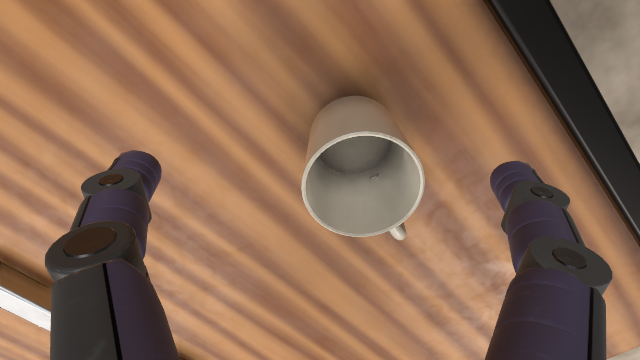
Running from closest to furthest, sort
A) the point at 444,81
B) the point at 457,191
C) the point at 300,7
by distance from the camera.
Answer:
the point at 300,7, the point at 444,81, the point at 457,191

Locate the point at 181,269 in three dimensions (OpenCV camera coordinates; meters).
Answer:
(-0.175, 0.113, 0.426)

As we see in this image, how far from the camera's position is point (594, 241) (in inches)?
15.64

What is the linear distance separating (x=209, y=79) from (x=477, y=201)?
304 millimetres

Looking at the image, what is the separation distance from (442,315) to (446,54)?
347mm

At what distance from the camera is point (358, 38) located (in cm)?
28.9

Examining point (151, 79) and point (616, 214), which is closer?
point (151, 79)

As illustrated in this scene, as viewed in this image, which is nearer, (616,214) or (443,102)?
(443,102)

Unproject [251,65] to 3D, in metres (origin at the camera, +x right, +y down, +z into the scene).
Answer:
(-0.061, -0.102, 0.301)

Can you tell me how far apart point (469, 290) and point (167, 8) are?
46.0 centimetres

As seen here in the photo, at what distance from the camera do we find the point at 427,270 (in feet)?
1.39

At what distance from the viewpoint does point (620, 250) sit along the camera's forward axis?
1.325 feet

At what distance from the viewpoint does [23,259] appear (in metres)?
0.42

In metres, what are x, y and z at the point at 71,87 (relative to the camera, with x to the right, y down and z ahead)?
(-0.231, -0.086, 0.313)

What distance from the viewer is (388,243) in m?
0.40

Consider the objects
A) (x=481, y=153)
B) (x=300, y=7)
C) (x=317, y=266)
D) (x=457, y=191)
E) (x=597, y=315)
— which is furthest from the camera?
(x=317, y=266)

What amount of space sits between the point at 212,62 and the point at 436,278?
360mm

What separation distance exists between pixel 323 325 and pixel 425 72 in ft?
1.19

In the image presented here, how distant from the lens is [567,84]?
0.29 metres

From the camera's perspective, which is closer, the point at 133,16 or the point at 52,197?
the point at 133,16

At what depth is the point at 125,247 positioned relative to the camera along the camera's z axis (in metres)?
0.08

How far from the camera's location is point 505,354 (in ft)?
0.21

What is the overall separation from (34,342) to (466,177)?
0.65 metres
